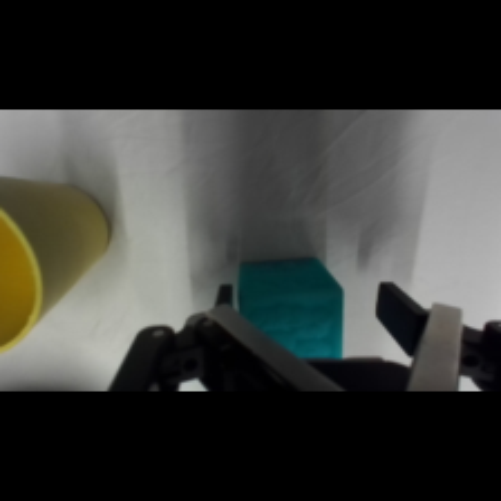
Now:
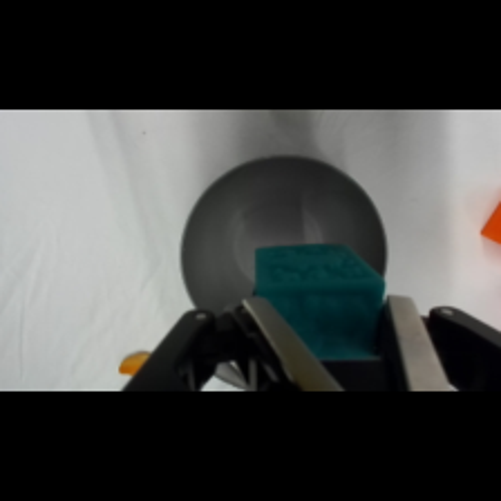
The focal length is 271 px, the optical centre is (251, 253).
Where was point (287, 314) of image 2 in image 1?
moved
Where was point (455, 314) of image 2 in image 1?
on the gripper
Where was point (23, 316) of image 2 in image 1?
out of view
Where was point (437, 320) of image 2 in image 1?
on the gripper
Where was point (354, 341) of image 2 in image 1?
moved
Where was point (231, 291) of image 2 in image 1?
out of view
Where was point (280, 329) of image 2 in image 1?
on the gripper
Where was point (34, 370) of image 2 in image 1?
out of view
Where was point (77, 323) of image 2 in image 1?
out of view
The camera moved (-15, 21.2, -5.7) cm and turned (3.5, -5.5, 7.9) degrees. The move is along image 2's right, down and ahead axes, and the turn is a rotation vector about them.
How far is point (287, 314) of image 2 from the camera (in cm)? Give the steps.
In image 1: it moved, so can't triangulate
Depth by eye: about 12.0 cm
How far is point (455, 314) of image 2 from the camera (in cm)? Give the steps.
In image 1: it moves with the camera, so can't triangulate
Depth by eye: about 10.6 cm
